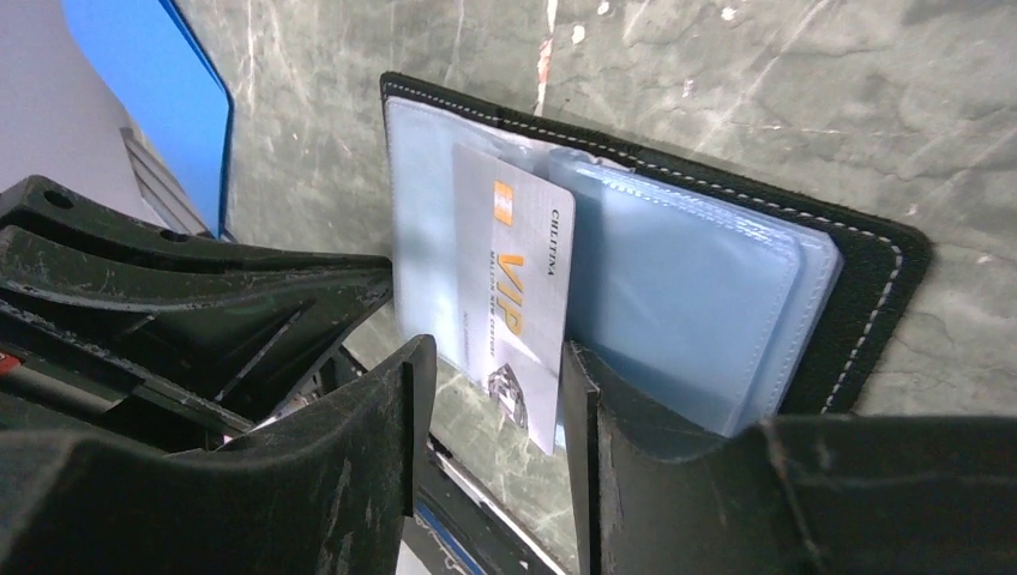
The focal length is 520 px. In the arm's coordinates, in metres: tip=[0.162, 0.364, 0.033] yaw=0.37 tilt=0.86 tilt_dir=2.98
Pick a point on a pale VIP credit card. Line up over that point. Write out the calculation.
Pale VIP credit card: at (516, 276)
Going straight down, the gripper lands at: (525, 335)
Error right in the picture ≈ -0.004 m
Error up in the picture ≈ 0.019 m
Picture right, in the arm's axes = (cos(yaw), sin(yaw)) = (cos(0.37), sin(0.37)) = (0.932, 0.362)
Picture up, in the arm's axes = (-sin(yaw), cos(yaw)) = (-0.362, 0.932)
Move = error right · picture right + error up · picture up = -0.004 · (0.932, 0.362) + 0.019 · (-0.362, 0.932) = (-0.011, 0.016) m
Target = tip + move = (0.162, 0.364) + (-0.011, 0.016) = (0.151, 0.380) m
Length of the move = √((-0.011)² + 0.016²) = 0.019 m
Already lined up (within 0.02 m)? 0.019 < 0.02, so yes
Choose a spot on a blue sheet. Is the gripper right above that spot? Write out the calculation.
Blue sheet: at (156, 84)
Going straight down, the gripper lands at: (525, 335)
Error right in the picture ≈ -0.344 m
Error up in the picture ≈ 0.049 m
Picture right, in the arm's axes = (cos(yaw), sin(yaw)) = (cos(0.37), sin(0.37)) = (0.932, 0.362)
Picture up, in the arm's axes = (-sin(yaw), cos(yaw)) = (-0.362, 0.932)
Move = error right · picture right + error up · picture up = -0.344 · (0.932, 0.362) + 0.049 · (-0.362, 0.932) = (-0.338, -0.079) m
Target = tip + move = (0.162, 0.364) + (-0.338, -0.079) = (-0.176, 0.285) m
Length of the move = √((-0.338)² + (-0.079)²) = 0.347 m
Lined up (within 0.02 m)? 0.347 ≥ 0.02, so no
